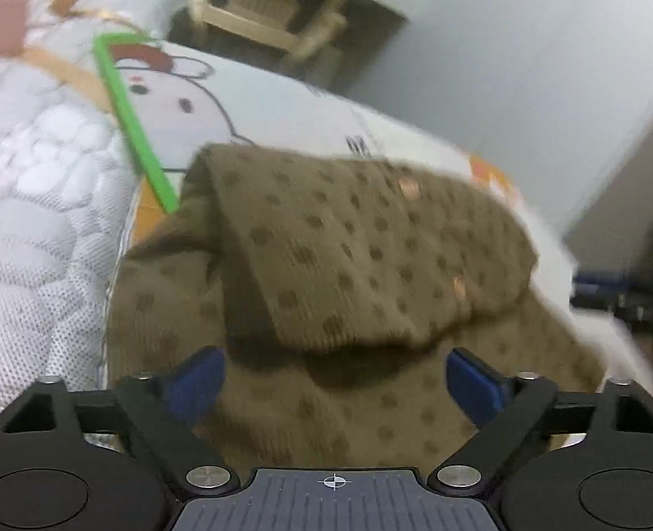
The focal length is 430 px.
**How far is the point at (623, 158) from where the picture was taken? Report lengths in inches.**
30.1 in

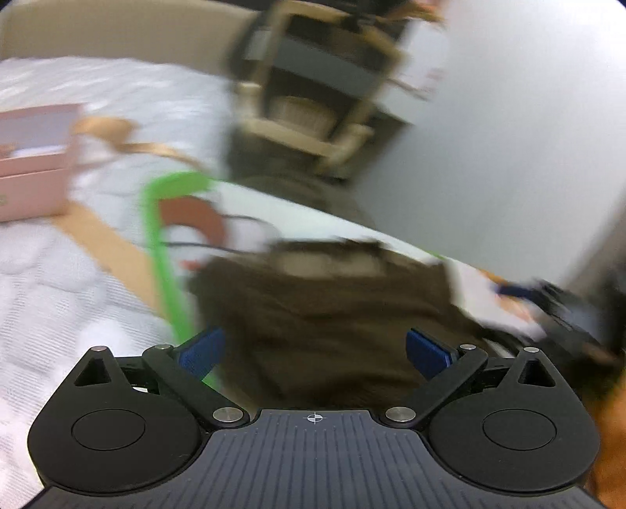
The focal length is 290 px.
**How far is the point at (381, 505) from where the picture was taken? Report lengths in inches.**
1.4 in

